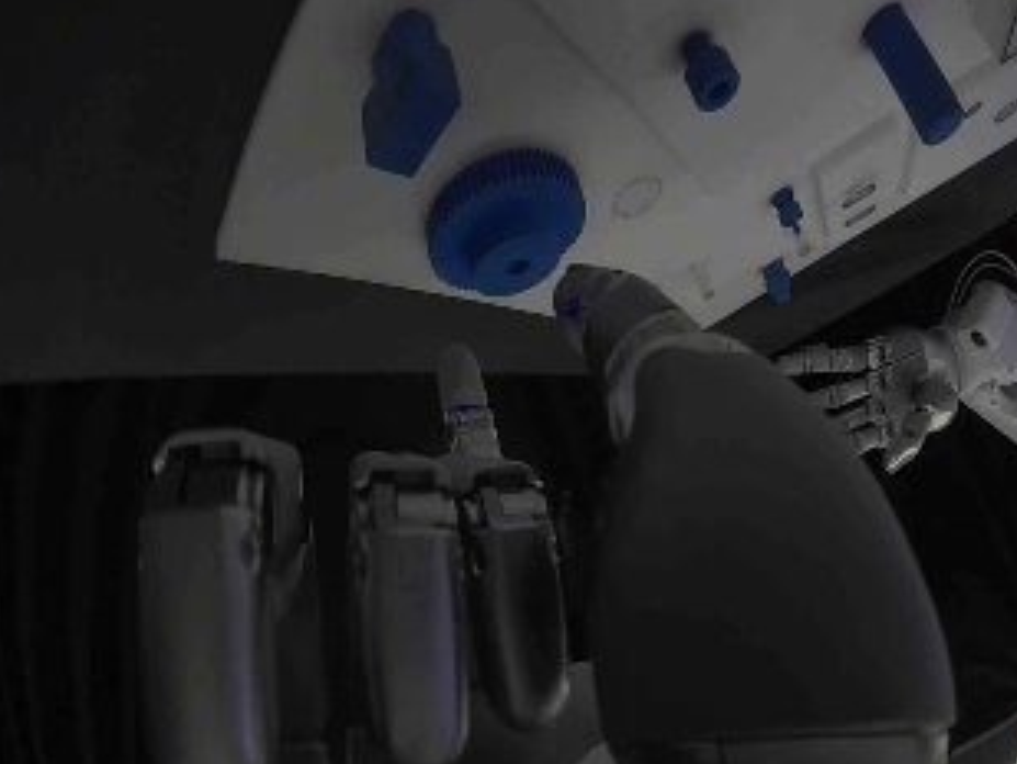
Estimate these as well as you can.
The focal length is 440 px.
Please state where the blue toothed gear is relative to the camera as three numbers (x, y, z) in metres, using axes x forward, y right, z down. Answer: 0.144, -0.023, -0.050
